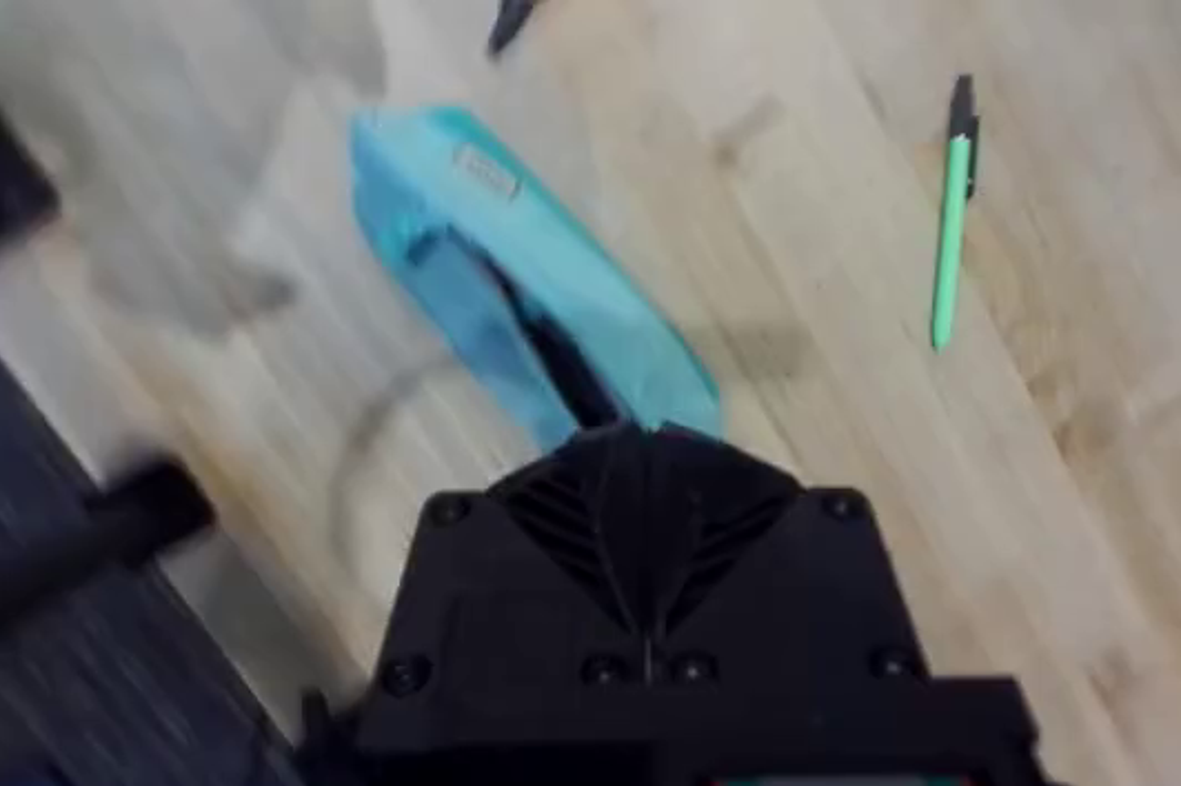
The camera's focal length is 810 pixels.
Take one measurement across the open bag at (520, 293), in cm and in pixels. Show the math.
Actual size ≈ 8.6 cm
Endpoints: (453, 354), (587, 233)
Size in pixels = √((587 - 453)² + (354 - 233)²) = 181 px
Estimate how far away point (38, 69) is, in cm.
38.7
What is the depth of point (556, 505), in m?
0.169
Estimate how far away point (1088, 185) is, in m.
0.448
